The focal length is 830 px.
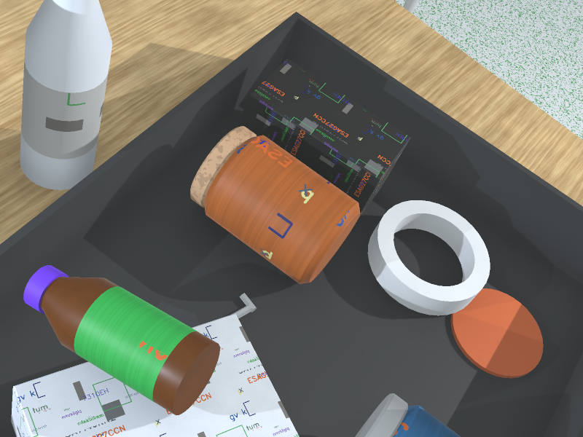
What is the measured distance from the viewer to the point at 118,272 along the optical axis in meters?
0.649

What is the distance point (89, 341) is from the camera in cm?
51.6

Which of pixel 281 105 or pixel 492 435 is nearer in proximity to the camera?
pixel 492 435

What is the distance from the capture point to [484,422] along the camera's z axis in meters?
0.663

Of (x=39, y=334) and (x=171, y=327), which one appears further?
(x=39, y=334)

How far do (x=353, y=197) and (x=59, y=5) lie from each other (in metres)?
0.290

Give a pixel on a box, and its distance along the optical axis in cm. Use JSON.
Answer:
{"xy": [325, 130], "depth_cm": 69.8}

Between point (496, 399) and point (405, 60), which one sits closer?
point (496, 399)

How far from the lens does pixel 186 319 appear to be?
64.1 cm

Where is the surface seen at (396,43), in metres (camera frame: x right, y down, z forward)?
(0.117, -0.196, 0.925)

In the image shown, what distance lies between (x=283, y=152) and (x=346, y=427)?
0.722 ft

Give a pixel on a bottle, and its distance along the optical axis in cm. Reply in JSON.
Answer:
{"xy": [125, 336], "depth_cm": 51.0}

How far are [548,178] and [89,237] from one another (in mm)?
478

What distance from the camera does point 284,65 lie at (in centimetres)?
73.1

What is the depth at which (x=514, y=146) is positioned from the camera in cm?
87.8

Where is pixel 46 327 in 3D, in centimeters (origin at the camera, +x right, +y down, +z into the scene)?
(-17.9, 7.9, 60.5)

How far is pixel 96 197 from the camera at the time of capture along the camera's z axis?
62.8 centimetres

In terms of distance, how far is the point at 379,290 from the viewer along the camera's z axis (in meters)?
0.711

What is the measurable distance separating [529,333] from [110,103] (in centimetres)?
42.6
